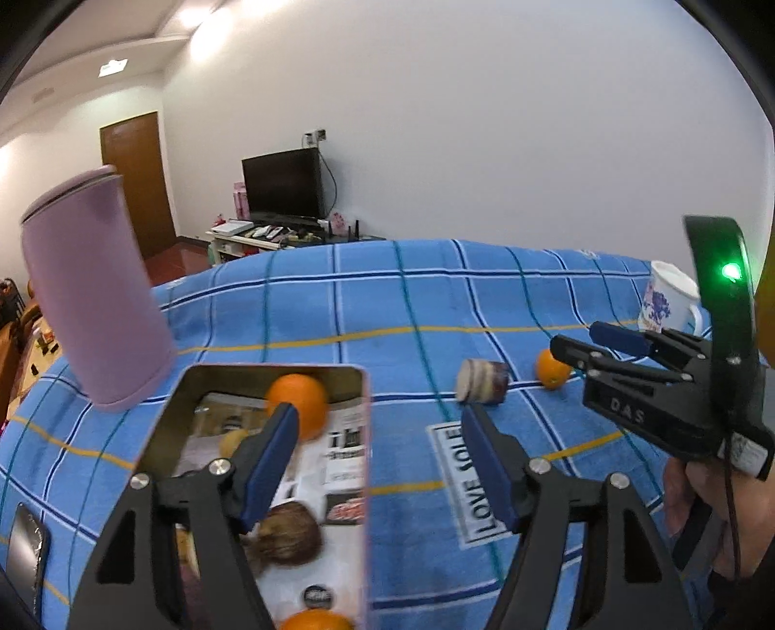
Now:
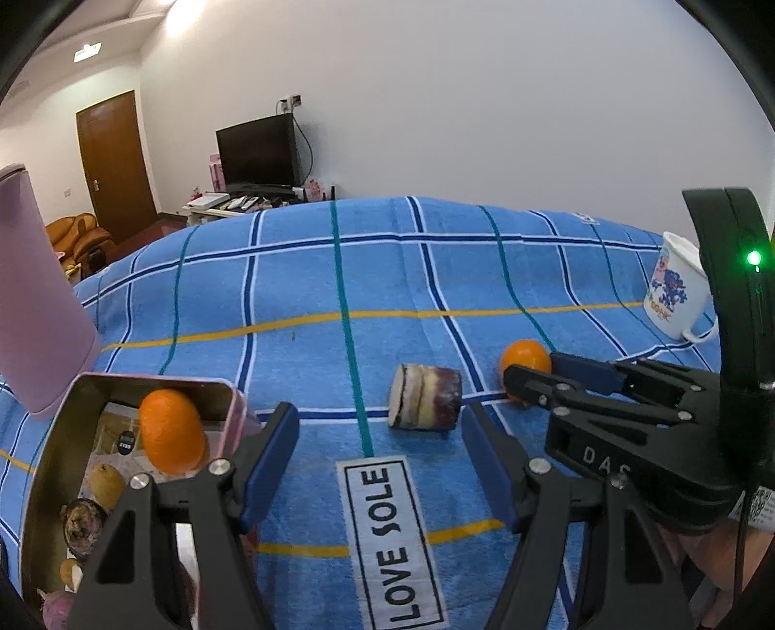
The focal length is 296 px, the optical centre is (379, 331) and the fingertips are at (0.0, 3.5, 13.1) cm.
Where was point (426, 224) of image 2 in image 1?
[468, 262]
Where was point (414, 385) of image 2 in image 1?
[479, 370]
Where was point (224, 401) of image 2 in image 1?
[349, 385]
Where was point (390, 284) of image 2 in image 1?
[444, 307]
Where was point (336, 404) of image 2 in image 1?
[418, 390]
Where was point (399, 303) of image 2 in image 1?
[452, 321]
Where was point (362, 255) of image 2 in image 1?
[421, 284]
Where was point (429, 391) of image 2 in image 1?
[489, 374]
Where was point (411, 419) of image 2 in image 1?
[477, 394]
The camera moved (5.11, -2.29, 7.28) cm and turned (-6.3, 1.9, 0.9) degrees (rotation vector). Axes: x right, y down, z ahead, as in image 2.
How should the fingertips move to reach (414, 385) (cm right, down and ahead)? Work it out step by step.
Match in image 1: (479, 370)
Lens distortion: too large to triangulate
Estimated depth ≈ 14.7 cm
Right of the camera = (x − centre x) × depth / focal length = (414 − 379) × 14.7 / 296 = 1.7 cm
Down from the camera = (y − centre y) × depth / focal length = (385 − 331) × 14.7 / 296 = 2.7 cm
From the fingertips = (right, down, depth) − fingertips = (1.7, 2.7, 14.7) − (0.0, 3.5, 13.1) = (1.7, -0.8, 1.6) cm
Is that point where the fingertips would close? no
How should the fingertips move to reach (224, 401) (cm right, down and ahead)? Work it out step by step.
Match in image 1: (349, 385)
Lens distortion: too large to triangulate
Estimated depth ≈ 13.9 cm
Right of the camera ≈ -8.2 cm
Down from the camera ≈ 3.7 cm
From the fingertips = (right, down, depth) − fingertips = (-8.2, 3.7, 13.9) − (0.0, 3.5, 13.1) = (-8.2, 0.2, 0.8) cm
Is that point where the fingertips would close? no
